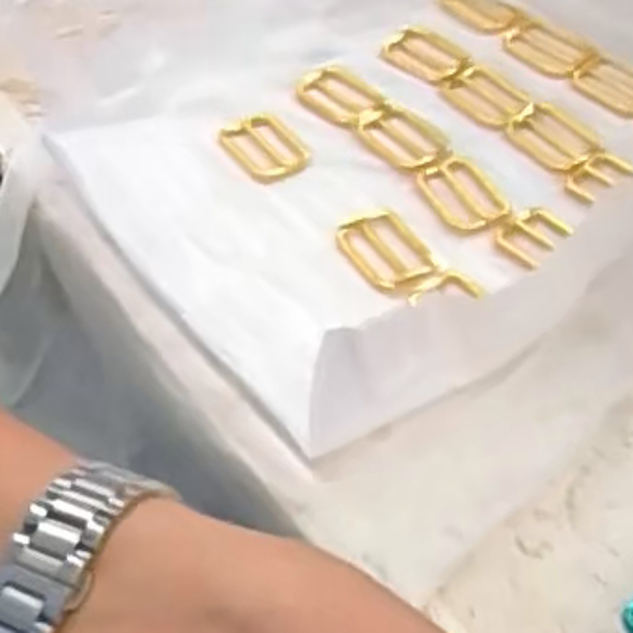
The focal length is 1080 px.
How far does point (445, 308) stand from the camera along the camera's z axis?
0.37 meters

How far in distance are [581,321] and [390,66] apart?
19.5 cm

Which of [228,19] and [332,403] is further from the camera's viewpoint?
[228,19]

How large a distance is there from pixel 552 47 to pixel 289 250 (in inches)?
7.46

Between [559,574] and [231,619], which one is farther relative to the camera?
[559,574]

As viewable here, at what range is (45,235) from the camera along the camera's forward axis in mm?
513

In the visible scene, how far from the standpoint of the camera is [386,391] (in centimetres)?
38.3

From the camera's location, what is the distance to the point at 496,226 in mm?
467

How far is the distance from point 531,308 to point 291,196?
14.2cm

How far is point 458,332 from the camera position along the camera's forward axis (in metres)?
0.38

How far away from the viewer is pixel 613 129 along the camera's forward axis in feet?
1.64

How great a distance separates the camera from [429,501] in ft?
1.25

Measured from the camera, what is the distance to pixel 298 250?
466mm

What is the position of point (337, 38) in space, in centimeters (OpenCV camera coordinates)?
(1.1, -14.6, 55.9)

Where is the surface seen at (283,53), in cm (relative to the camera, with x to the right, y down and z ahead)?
(-1.7, -13.7, 55.7)

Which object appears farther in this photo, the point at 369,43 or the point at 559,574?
the point at 369,43

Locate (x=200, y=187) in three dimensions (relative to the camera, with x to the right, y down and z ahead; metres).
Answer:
(-0.052, -0.059, 0.491)

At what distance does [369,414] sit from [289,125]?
193 mm

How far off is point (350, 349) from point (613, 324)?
123 mm

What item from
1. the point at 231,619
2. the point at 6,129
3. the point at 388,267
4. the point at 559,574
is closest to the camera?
the point at 231,619

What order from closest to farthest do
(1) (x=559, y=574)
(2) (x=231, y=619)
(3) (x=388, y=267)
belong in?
1. (2) (x=231, y=619)
2. (1) (x=559, y=574)
3. (3) (x=388, y=267)

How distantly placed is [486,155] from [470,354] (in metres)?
0.14

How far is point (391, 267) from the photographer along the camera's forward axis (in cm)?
45.7
